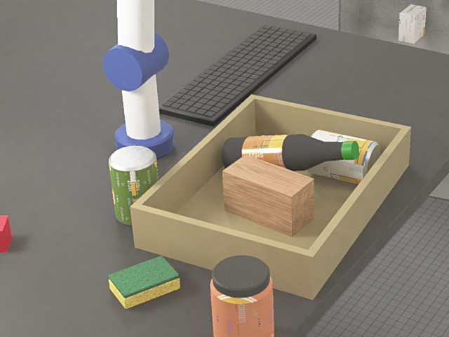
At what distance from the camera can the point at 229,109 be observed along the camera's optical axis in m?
1.874

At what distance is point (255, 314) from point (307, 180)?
32.7 centimetres

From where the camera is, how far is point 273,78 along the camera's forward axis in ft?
6.546

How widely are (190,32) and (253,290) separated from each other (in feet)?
3.564

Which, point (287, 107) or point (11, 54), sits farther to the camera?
point (11, 54)

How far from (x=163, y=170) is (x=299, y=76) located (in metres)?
0.431

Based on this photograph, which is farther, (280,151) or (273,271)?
(280,151)

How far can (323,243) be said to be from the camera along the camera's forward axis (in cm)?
138.3

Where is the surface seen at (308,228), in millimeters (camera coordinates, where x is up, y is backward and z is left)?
(-93, -1538, -131)

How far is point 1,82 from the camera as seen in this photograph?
2.042 metres

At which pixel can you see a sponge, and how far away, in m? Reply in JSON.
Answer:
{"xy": [144, 281], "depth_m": 1.405}

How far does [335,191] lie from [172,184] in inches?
10.77

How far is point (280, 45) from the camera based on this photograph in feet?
6.865

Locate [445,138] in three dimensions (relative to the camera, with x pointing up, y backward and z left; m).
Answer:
(0.053, -1.759, -0.395)

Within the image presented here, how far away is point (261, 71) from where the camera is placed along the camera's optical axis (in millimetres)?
1987

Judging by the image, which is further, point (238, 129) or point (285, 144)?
point (238, 129)

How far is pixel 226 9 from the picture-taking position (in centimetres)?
232.0

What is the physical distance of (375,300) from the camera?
2353mm

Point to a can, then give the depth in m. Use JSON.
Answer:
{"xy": [131, 177], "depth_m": 1.518}
